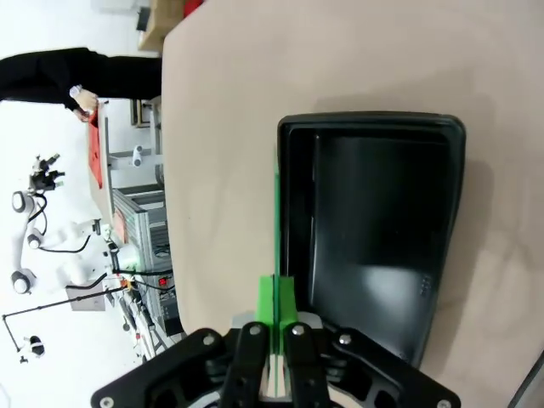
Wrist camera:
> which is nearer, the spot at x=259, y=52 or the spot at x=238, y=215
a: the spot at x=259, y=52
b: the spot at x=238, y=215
a
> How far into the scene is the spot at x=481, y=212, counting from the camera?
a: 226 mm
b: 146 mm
b
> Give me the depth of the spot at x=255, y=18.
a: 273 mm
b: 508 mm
a
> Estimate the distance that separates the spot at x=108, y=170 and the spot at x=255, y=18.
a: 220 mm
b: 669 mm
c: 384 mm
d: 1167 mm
d
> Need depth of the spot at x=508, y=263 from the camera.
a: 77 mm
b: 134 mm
b
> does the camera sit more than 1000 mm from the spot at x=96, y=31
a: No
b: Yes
b
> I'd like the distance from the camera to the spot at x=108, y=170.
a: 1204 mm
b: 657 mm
a
